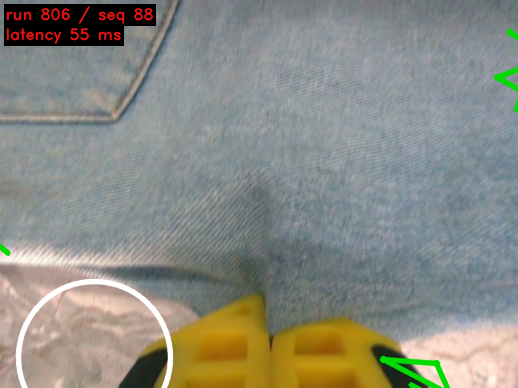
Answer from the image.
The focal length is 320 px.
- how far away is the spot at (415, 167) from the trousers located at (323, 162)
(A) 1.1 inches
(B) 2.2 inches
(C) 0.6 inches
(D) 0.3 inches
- (A) 1.1 inches
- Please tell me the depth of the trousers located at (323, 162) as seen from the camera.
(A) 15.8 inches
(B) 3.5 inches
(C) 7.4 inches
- (B) 3.5 inches
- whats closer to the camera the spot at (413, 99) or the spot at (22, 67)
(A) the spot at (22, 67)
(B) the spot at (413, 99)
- (B) the spot at (413, 99)
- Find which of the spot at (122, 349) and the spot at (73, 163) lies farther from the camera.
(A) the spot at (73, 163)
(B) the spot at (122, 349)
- (B) the spot at (122, 349)
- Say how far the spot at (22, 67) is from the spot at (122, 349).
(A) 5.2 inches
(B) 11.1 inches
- (A) 5.2 inches
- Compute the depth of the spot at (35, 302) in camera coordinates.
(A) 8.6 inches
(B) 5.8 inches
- (B) 5.8 inches
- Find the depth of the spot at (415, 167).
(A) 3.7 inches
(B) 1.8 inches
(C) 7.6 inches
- (A) 3.7 inches
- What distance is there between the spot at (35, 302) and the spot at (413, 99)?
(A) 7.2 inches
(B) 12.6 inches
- (A) 7.2 inches
